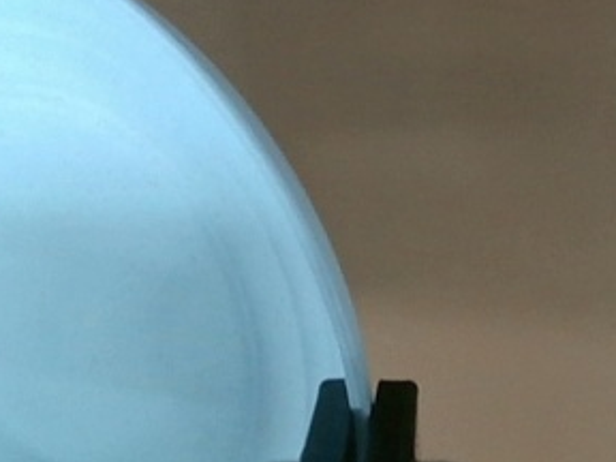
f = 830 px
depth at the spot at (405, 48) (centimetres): 36.3
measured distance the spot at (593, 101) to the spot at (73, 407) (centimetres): 23.3
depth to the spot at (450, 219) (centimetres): 39.8
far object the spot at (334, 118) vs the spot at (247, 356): spot at (334, 118)
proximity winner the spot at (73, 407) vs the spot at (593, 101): spot at (73, 407)
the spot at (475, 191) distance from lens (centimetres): 38.5
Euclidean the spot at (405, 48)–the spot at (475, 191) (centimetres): 7.6
